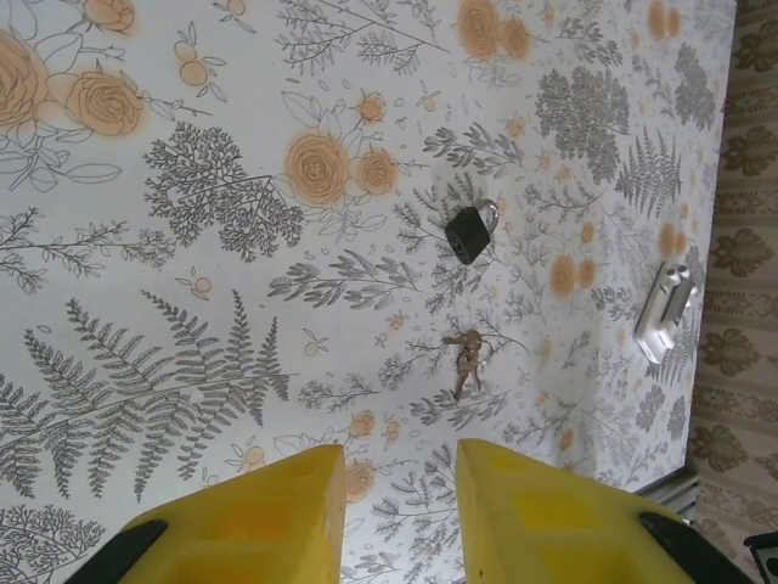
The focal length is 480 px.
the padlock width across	3 cm
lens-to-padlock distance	33 cm
